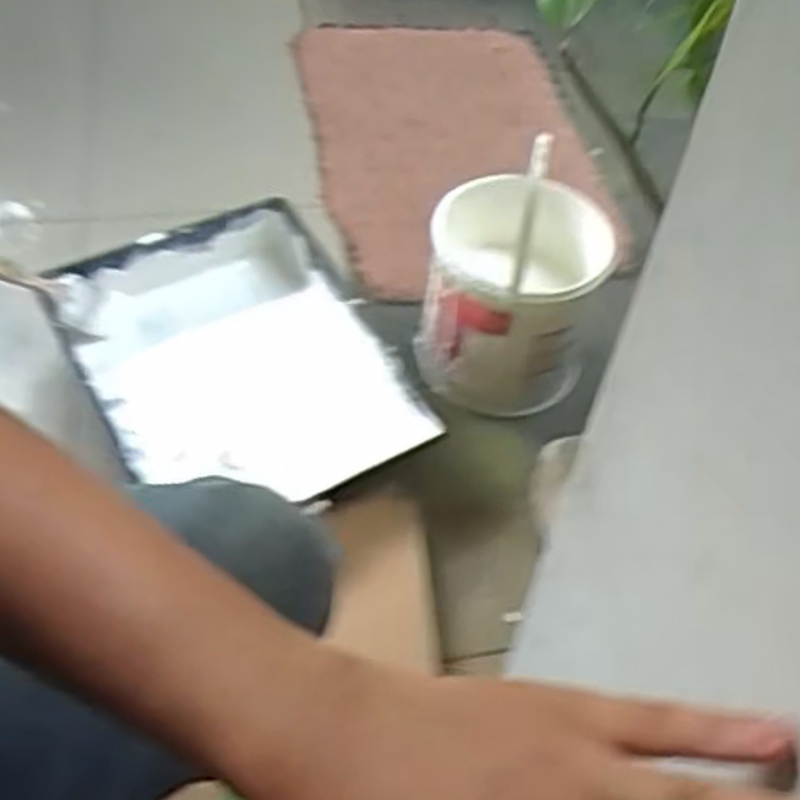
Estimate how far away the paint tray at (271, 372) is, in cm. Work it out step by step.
Edges: (175, 230), (312, 504)
True span ≈ 31.1 cm
Apparent span = sqrt((312 - 175)^2 + (504 - 230)^2) = 306 px
Focal length ≈ 980 px
Distance from the camera = focal length * true span / apparent span = 980 * 31.1 / 306 = 99.6 cm
